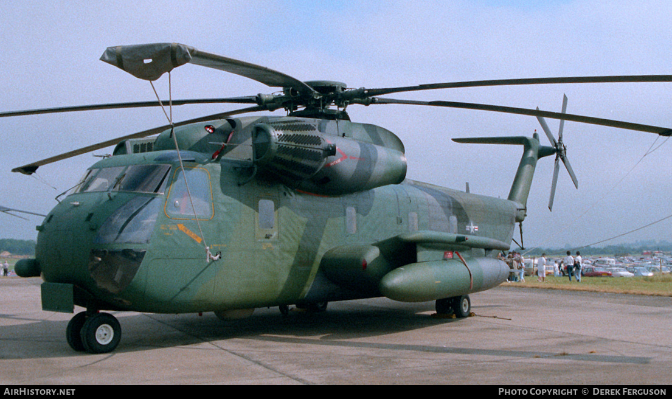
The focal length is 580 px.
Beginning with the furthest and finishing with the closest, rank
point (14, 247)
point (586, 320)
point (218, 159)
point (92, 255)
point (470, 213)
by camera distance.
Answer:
1. point (14, 247)
2. point (470, 213)
3. point (586, 320)
4. point (218, 159)
5. point (92, 255)

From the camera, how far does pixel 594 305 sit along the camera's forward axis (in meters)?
14.3

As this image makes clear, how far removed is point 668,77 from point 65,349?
9.05 meters

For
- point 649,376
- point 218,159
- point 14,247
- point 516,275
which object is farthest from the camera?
point 14,247

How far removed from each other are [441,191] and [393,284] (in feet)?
16.0

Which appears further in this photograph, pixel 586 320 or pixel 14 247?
pixel 14 247

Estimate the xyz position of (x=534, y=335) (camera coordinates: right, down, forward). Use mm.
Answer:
(3335, 2279, 9664)

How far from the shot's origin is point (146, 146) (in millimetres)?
9688

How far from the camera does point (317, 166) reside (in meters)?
9.41

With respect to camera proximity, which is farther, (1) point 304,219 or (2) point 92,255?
(1) point 304,219

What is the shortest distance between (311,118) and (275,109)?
68 centimetres

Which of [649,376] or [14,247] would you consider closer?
[649,376]

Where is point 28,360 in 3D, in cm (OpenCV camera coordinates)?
(-410, 214, 768)

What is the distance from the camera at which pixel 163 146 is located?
30.9ft

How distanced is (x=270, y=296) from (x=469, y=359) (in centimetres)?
340

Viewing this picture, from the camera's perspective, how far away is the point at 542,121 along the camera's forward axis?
52.5 ft

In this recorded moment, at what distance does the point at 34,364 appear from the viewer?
740 cm

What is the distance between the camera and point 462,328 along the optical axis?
10703 millimetres

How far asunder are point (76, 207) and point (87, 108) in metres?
1.55

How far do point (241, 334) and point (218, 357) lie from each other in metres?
2.18

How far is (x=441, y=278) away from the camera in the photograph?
10172mm

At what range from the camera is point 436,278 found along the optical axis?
397 inches

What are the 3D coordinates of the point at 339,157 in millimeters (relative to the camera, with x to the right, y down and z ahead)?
(62, -703, 9727)
